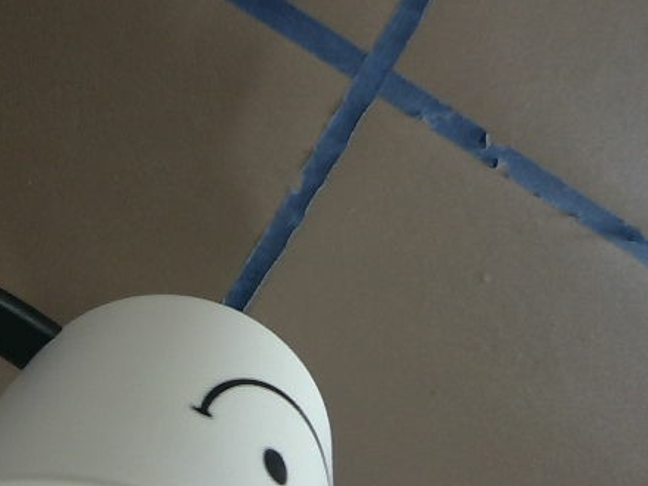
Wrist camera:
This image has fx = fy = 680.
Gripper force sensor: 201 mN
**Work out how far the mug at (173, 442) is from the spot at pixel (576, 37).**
19.9 cm

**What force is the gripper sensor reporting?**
The gripper force sensor reports 201 mN.

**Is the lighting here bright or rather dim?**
It's rather dim, with the upper left looking especially shadowy.

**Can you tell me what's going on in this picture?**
A plain brownish surface is marked with two strips of blue tape that cross near the top, with worn, ragged edges. In the lower left is a rounded white object with a black smiley-style face printed on it and a dark piece sticking out to its left.

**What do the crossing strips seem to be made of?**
Blue adhesive tape, perhaps masking tape

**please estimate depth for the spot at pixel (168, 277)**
22.4 cm

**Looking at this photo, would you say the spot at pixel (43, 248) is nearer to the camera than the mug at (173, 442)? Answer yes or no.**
no

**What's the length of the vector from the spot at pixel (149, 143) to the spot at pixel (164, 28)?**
3.5 cm

